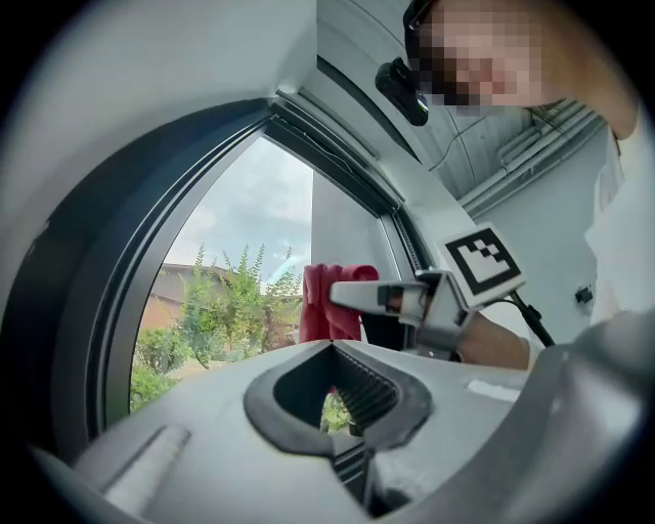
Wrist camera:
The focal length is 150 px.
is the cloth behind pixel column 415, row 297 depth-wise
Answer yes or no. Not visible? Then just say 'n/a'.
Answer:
Yes.
